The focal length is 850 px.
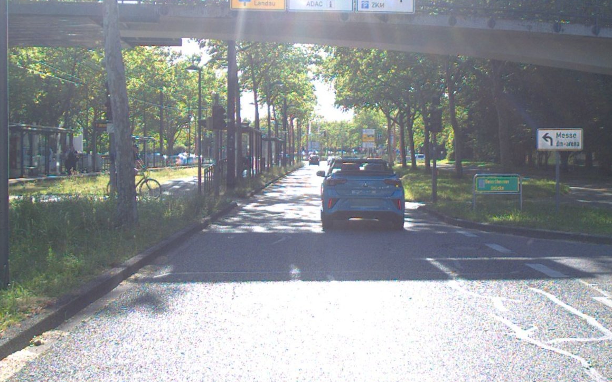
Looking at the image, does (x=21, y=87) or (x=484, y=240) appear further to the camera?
(x=21, y=87)

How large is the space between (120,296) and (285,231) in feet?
26.6

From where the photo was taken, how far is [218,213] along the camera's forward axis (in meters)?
20.4

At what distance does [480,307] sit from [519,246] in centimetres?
619

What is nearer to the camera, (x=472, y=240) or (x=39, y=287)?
(x=39, y=287)

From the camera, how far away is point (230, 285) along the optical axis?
392 inches

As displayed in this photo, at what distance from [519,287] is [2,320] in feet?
18.5

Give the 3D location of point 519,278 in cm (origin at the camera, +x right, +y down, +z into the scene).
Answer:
(263, 102, 1051)

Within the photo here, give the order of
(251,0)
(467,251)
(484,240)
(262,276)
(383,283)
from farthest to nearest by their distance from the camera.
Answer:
(251,0)
(484,240)
(467,251)
(262,276)
(383,283)

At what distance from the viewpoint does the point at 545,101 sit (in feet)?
199

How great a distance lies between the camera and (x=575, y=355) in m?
6.67

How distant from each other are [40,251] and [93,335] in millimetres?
4703

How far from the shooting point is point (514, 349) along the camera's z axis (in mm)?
6780

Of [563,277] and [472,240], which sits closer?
[563,277]

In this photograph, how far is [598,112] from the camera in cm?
5320

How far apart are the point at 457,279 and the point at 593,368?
4.25 meters

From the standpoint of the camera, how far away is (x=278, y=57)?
52221 mm

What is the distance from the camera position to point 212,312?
8360 mm

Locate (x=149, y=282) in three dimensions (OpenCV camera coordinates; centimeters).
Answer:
(-189, 105, 1040)

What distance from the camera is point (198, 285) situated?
995 centimetres

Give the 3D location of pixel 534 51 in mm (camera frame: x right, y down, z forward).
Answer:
(7469, -4360, 27656)

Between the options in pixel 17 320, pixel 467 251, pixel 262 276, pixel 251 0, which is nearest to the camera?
pixel 17 320

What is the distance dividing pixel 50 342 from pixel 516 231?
12060 mm
